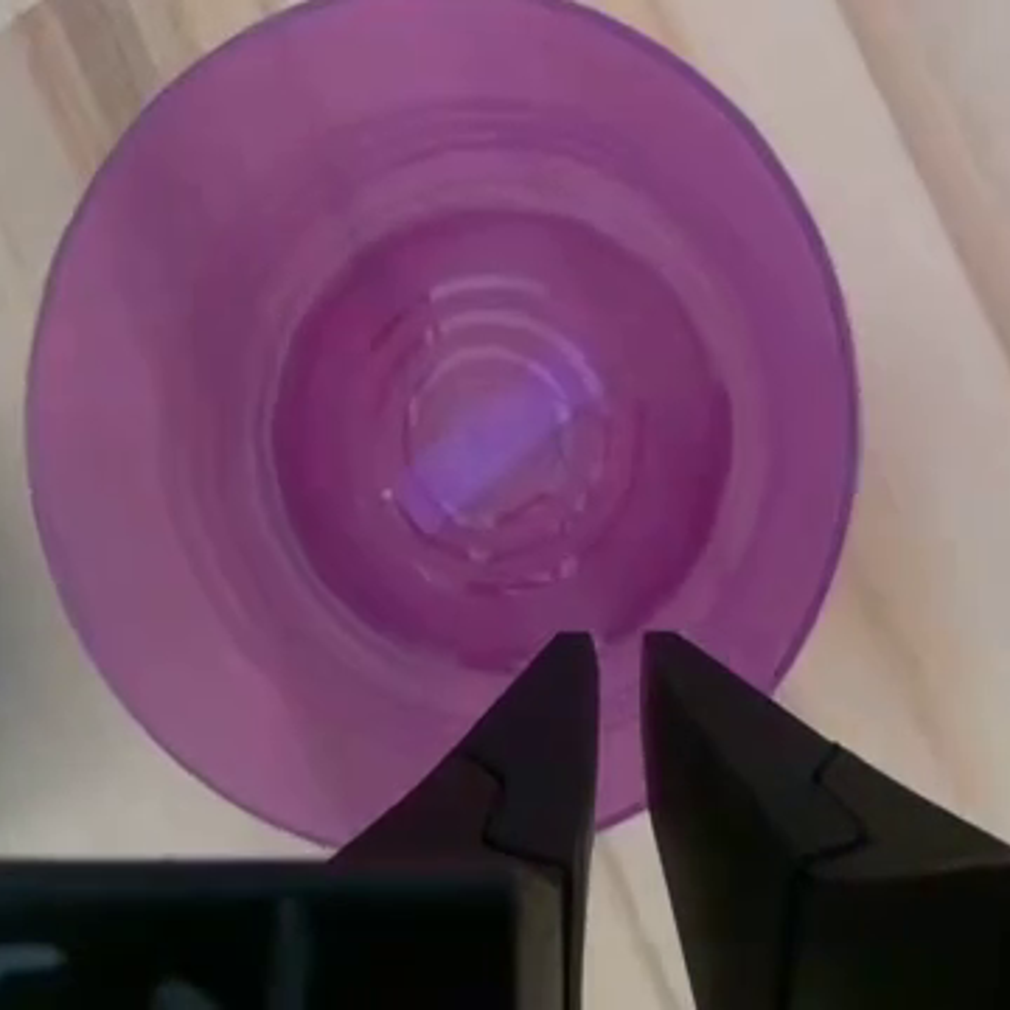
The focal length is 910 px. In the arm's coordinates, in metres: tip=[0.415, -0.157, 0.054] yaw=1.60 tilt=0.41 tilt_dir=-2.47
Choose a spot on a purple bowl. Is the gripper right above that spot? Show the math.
Purple bowl: at (441, 402)
Going straight down, the gripper lands at: (681, 605)
Gap right in the image ≈ -0.044 m
Gap up in the image ≈ 0.036 m
Image right, in the arm's axes = (cos(yaw), sin(yaw)) = (cos(1.60), sin(1.60)) = (-0.029, 1.000)
Image up, in the arm's axes = (-sin(yaw), cos(yaw)) = (-1.000, -0.029)
Move = gap right × image right + gap up × image up = -0.044 × (-0.029, 1.000) + 0.036 × (-1.000, -0.029) = (-0.035, -0.045) m
Target = tip + move = (0.415, -0.157) + (-0.035, -0.045) = (0.380, -0.202) m
Length of the move = √((-0.035)² + (-0.045)²) = 0.057 m
Lined up (within 0.02 m)? 0.057 ≥ 0.02, so no
